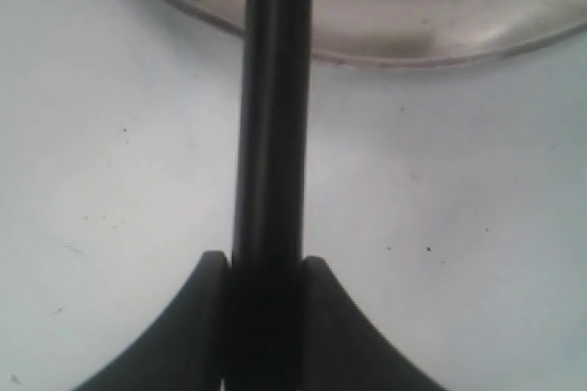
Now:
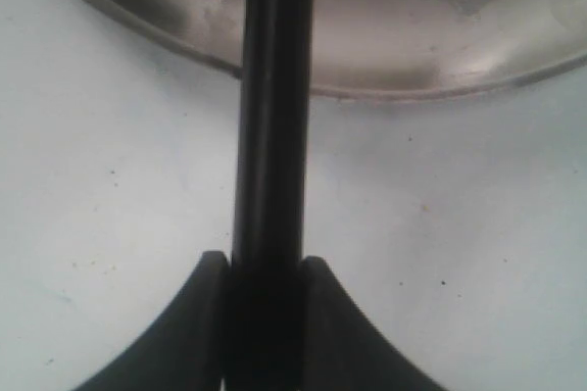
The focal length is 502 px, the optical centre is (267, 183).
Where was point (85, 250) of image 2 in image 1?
[96, 203]
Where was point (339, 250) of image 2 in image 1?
[335, 211]
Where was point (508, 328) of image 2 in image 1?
[491, 290]
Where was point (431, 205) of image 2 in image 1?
[422, 170]
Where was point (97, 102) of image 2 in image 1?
[112, 60]
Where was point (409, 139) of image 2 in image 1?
[403, 106]
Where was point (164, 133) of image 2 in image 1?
[175, 92]
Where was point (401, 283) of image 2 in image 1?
[392, 244]
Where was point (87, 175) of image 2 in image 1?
[100, 130]
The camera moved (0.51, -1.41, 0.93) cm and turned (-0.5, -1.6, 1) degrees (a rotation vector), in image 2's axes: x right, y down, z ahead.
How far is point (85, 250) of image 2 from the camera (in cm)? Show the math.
Same point in image 1: (96, 203)
Lens distortion: small
Corrected for the turn = (96, 203) rotated by (0.5, 1.6, -1) degrees = (112, 201)
Disparity in y = 201 − 250 = -49 px
Pixels from centre = 201 − 183 = 18 px
Depth = (focal length × move down − pixels from centre × move ahead) / disparity = (502 × (-1.41) − 18 × 0.93) / (-49) = (-707.82 − 16.74) / (-49) = -724.56 / (-49) = 14.8 cm
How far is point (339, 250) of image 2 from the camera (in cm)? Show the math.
Same point in image 1: (335, 211)
Lens distortion: small
Corrected for the turn = (335, 211) rotated by (0.5, 1.6, -1) degrees = (350, 205)
Disparity in y = 205 − 250 = -45 px
Pixels from centre = 205 − 183 = 22 px
Depth = (focal length × move down − pixels from centre × move ahead) / disparity = (502 × (-1.41) − 22 × 0.93) / (-45) = (-707.82 − 20.46) / (-45) = -728.28 / (-45) = 16.2 cm
